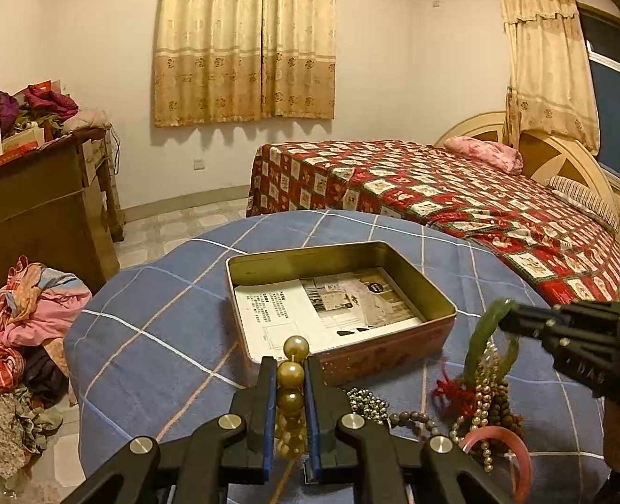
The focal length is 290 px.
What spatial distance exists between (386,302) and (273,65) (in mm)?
2262

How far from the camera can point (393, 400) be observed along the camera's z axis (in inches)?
8.29

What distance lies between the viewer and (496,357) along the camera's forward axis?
0.642 feet

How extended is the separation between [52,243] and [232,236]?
940 mm

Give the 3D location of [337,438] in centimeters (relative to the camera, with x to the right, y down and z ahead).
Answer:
(0.8, 4.8, 6.4)

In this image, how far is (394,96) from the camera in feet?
8.748

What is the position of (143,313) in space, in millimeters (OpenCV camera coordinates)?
(-174, 61, 264)

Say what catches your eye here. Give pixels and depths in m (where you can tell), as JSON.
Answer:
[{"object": "gold bead necklace", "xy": [290, 389]}, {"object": "wooden cabinet", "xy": [35, 210]}, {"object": "open pink tin", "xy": [387, 358], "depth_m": 0.229}, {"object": "blue plaid cloth", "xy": [152, 337], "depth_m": 0.236}, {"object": "bed", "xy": [448, 201], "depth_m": 0.709}, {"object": "pink bangle", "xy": [514, 455]}]

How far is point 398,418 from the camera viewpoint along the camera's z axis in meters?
0.191

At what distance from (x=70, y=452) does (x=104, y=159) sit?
1.554m

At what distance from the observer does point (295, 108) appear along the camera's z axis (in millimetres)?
2210

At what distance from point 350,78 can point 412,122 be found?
83.1 cm

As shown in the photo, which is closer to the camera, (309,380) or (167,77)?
(309,380)

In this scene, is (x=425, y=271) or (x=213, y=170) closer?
(x=425, y=271)

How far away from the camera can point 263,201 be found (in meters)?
1.582

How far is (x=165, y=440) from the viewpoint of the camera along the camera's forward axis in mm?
151

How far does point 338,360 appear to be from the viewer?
20.5 cm

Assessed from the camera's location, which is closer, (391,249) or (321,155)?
(391,249)
